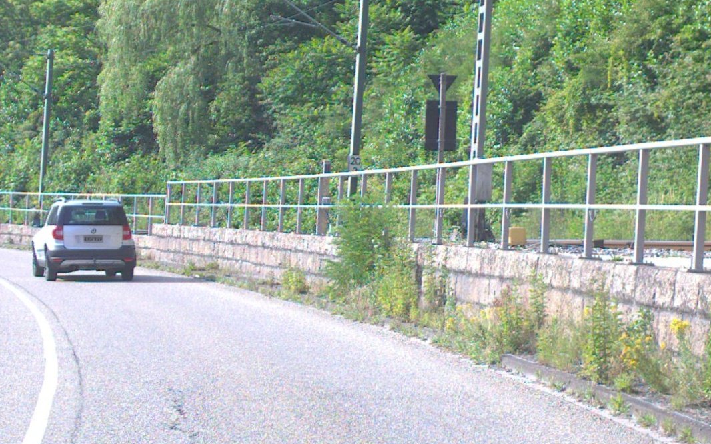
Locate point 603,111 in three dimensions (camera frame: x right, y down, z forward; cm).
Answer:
(604, -268, 5556)

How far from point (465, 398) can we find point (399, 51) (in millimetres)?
60567

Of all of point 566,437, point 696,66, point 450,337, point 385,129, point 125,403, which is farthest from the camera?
point 385,129

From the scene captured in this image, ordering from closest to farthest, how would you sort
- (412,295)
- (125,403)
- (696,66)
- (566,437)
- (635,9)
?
1. (566,437)
2. (125,403)
3. (412,295)
4. (696,66)
5. (635,9)

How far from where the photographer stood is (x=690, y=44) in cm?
5164

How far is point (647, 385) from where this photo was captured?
17265 millimetres

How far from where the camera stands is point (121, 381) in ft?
64.3

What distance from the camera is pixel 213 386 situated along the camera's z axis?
62.3 feet

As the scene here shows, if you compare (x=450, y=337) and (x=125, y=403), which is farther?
(x=450, y=337)

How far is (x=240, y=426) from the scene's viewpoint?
15.8 m

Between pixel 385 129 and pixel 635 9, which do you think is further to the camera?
pixel 385 129

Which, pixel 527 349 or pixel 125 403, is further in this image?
pixel 527 349

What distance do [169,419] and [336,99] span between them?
63621 mm

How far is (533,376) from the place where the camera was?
2019cm

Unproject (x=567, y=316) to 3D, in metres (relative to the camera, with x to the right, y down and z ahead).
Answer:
(2.05, 0.90, 22.11)

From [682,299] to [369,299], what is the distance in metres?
13.1

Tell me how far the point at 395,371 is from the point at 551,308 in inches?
82.8

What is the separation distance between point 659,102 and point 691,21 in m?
2.09

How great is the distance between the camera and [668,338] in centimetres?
1825

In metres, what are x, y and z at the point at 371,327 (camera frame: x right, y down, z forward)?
(0.20, 1.27, 27.65)

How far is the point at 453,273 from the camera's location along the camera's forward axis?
28.7 metres

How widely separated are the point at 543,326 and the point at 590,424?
248 inches

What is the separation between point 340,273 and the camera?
3332cm
